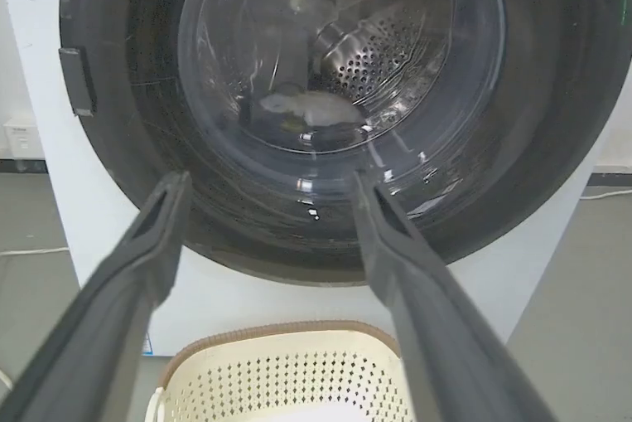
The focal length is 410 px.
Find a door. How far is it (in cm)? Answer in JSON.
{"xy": [576, 35], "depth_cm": 33.3}
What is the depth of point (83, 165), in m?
0.44
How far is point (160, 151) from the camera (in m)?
0.41
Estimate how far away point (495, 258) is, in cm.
50.8
